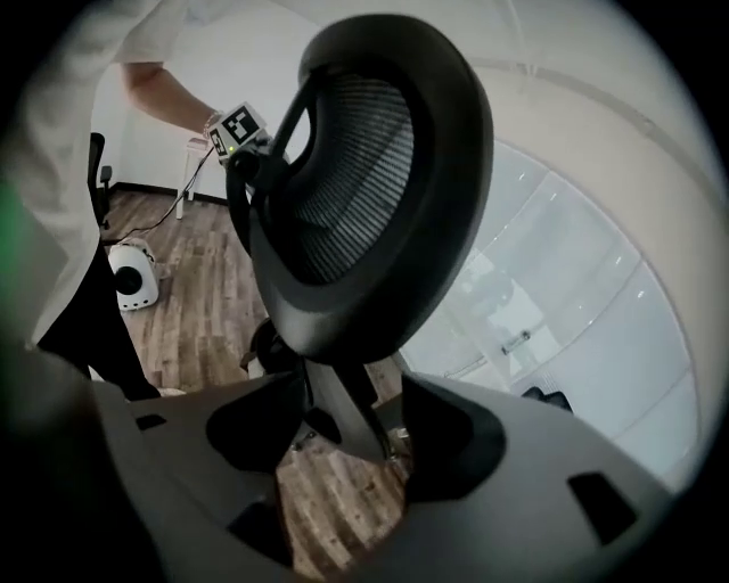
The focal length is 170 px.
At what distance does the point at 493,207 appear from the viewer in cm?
127.2

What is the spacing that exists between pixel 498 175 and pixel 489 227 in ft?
1.785

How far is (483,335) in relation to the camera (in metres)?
1.332

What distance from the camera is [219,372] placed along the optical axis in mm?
783

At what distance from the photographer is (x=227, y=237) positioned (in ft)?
5.036

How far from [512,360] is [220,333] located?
7.422 ft

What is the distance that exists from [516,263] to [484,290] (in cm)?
36.5

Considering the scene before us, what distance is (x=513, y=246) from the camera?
1173 millimetres

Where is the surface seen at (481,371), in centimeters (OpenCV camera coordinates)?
(99.6, 69.5, 119.9)

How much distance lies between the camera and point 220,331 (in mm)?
947

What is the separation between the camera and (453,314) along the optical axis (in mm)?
1532

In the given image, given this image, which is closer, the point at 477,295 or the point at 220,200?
the point at 477,295

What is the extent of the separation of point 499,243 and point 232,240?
8.587 ft

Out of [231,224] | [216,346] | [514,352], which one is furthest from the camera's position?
[231,224]

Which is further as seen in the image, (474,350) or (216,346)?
(474,350)

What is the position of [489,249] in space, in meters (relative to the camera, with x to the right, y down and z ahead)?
(1.132, -0.353, 1.319)

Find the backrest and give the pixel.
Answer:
(366,183)

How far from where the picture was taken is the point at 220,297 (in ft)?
3.608
